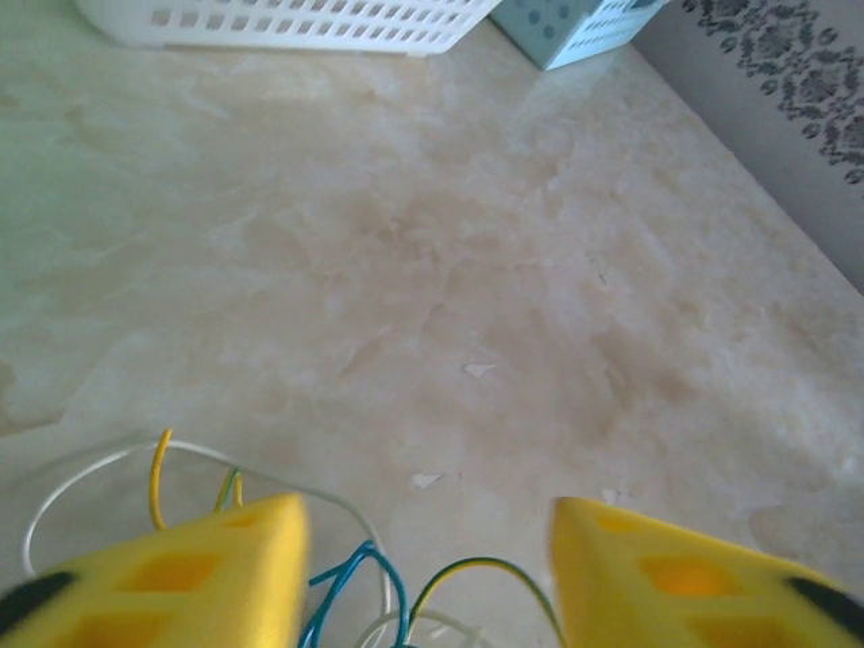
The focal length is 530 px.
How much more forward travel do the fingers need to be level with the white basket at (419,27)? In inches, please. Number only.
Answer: 9.5
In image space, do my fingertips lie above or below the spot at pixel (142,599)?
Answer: Above.
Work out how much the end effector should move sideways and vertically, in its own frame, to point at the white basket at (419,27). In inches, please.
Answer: left by 0.2; up by 3.6
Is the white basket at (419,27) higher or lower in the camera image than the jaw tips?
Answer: Higher.
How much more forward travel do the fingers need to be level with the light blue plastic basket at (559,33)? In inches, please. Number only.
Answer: 13.5
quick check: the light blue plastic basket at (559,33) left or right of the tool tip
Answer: right
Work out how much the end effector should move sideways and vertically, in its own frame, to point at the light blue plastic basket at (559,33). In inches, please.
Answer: right by 3.5; up by 3.8
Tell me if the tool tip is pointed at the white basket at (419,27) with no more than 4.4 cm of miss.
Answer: No.
